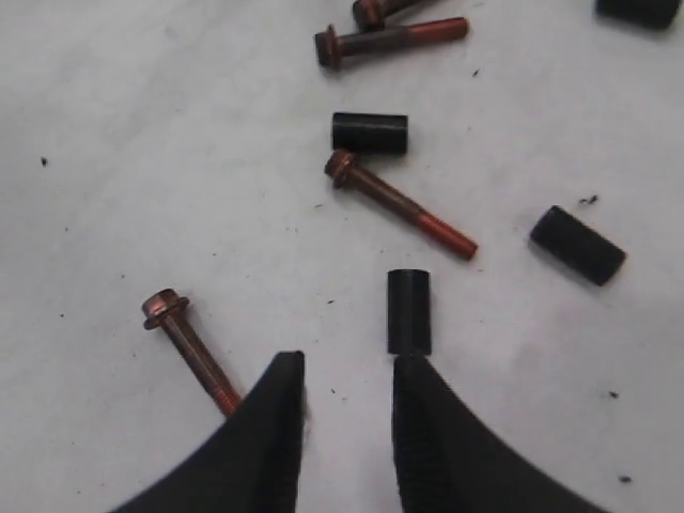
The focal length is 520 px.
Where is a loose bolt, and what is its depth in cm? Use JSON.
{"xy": [192, 346], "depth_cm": 21.4}
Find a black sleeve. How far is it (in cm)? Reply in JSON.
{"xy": [407, 312], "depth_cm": 20.8}
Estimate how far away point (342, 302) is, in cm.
22.1
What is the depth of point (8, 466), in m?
0.21
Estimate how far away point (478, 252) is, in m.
0.22
